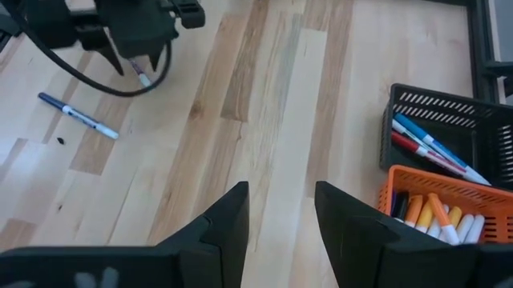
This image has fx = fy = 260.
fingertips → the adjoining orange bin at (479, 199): 31.4 cm.
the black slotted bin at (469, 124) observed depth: 35.1 cm.
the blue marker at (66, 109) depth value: 36.5 cm.
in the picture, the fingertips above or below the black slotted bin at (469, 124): Below.
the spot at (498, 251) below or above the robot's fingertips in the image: Below.
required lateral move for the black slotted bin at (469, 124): Right.
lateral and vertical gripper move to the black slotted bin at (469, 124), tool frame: 27.9 cm right, 4.1 cm down.
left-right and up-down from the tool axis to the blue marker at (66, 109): 28.0 cm left, 2.5 cm down.
